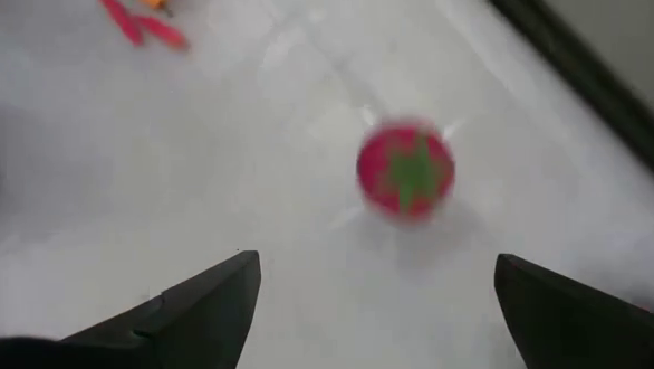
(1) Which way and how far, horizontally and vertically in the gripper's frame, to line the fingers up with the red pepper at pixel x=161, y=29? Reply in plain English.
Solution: To line the gripper up with the red pepper at pixel x=161, y=29 in its own frame, it should move 17.6 centimeters to the left and 8.7 centimeters up.
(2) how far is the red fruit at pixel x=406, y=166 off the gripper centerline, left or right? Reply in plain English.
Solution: Laterally, the red fruit at pixel x=406, y=166 lies away from the gripper tips by 2.5 centimeters to the right.
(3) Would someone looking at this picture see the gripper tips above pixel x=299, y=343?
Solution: Yes.
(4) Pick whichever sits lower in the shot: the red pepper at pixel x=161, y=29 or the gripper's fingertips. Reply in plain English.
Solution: In the shot, the gripper's fingertips appear lower than the red pepper at pixel x=161, y=29.
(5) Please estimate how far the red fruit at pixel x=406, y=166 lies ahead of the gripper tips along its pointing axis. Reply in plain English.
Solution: Measured along the approach axis, the fingertips are short of the red fruit at pixel x=406, y=166 by 11.9 centimeters.
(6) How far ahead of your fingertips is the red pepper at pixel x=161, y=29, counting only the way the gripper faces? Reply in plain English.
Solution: Along where the gripper points, the separation between its tips and the red pepper at pixel x=161, y=29 is 25.5 centimeters.
